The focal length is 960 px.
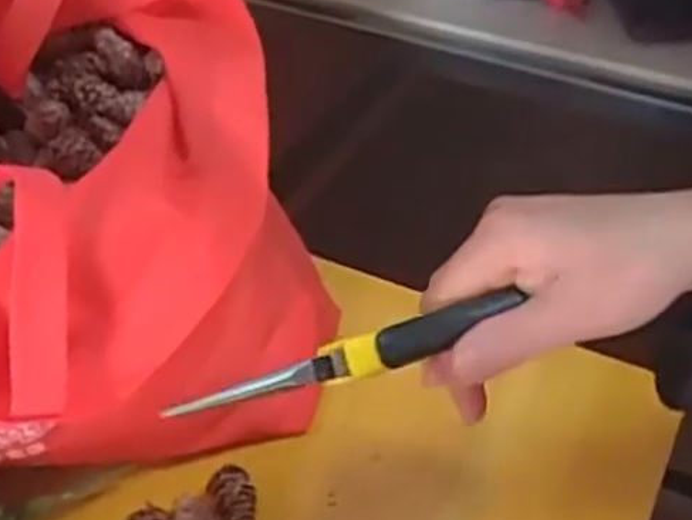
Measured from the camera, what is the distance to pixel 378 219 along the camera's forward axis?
1096 mm

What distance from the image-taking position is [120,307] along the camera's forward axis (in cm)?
41.6

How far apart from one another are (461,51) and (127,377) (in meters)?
0.45

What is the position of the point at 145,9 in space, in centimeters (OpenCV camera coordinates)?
(-12.7, -15.9, 60.5)

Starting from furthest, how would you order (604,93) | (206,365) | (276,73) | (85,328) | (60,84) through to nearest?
(276,73)
(604,93)
(60,84)
(206,365)
(85,328)

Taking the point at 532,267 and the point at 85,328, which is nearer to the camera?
the point at 532,267

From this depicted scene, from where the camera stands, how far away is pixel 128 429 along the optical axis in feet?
1.55

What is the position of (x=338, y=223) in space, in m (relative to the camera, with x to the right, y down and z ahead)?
(-0.008, -0.042, 1.112)

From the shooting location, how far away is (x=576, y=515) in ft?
1.58

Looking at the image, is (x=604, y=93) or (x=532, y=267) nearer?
(x=532, y=267)

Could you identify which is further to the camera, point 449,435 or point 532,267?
point 449,435

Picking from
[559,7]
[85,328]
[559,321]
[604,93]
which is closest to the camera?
[559,321]

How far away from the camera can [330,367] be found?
1.156 ft

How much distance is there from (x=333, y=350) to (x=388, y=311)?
259 millimetres

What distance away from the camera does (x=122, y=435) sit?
0.47 meters

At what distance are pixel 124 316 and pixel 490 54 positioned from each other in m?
0.44

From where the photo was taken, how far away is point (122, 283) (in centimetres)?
41.8

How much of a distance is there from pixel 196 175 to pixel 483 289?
177mm

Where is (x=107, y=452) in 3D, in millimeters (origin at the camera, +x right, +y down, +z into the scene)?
(-118, 95, 477)

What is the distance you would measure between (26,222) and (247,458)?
187 millimetres

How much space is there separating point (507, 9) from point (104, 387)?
511 mm

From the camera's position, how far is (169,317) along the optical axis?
42.9 centimetres

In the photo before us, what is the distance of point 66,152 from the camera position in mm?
524
